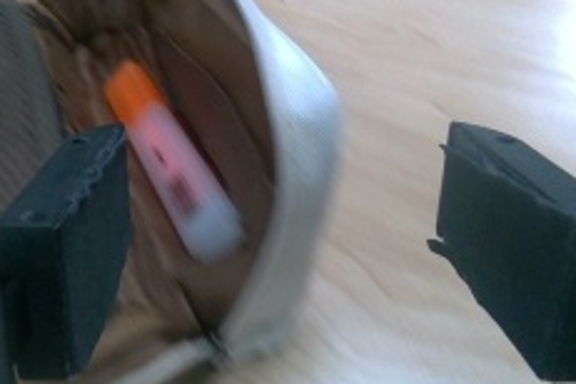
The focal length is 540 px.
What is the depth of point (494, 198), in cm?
8.3
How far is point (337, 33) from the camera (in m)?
0.322
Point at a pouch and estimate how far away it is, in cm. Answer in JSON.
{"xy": [21, 61], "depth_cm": 24.3}
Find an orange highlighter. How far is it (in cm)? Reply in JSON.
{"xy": [175, 185], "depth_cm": 21.4}
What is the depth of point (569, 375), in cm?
7.2
